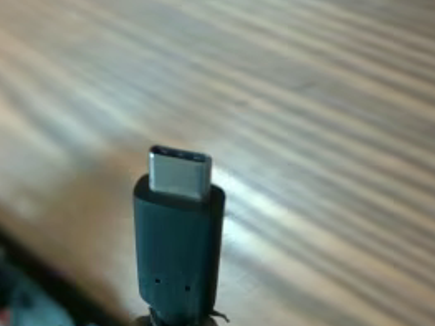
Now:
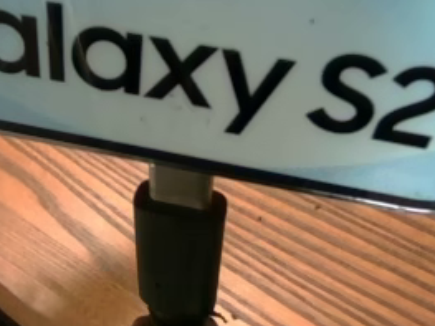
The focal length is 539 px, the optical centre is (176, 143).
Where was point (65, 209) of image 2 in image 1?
[38, 106]
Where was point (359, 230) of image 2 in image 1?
[356, 110]
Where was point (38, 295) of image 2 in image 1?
[21, 199]
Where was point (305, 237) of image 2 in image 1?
[296, 122]
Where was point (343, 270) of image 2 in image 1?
[340, 158]
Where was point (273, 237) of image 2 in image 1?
[260, 124]
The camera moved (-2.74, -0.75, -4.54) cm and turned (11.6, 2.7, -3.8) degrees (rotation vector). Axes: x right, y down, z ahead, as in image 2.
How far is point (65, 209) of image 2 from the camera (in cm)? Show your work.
Same point in image 1: (38, 106)
Lens distortion: small
With the camera's turn undone = (38, 106) rotated by (-11.6, -2.7, 3.8) degrees = (9, 206)
Parallax in x = 9 − 65 = -56 px
Pixels from centre = 9 − 176 = -167 px
Depth = (focal length × move right − pixels from centre × move ahead) ÷ parallax = (539 × (-2.74) − (-167) × (-4.54)) ÷ (-56) = (-1476.86 − 758.18) ÷ (-56) = -2235.04 ÷ (-56) = 39.9 cm
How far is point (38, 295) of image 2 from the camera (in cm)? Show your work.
Same point in image 1: (21, 199)
Lens distortion: small
With the camera's turn undone = (21, 199) rotated by (-11.6, -2.7, 3.8) degrees = (-21, 303)
Parallax in x = -21 − 38 = -59 px
Pixels from centre = -21 − 176 = -197 px
Depth = (focal length × move right − pixels from centre × move ahead) ÷ parallax = (539 × (-2.74) − (-197) × (-4.54)) ÷ (-59) = (-1476.86 − 894.38) ÷ (-59) = -2371.24 ÷ (-59) = 40.2 cm
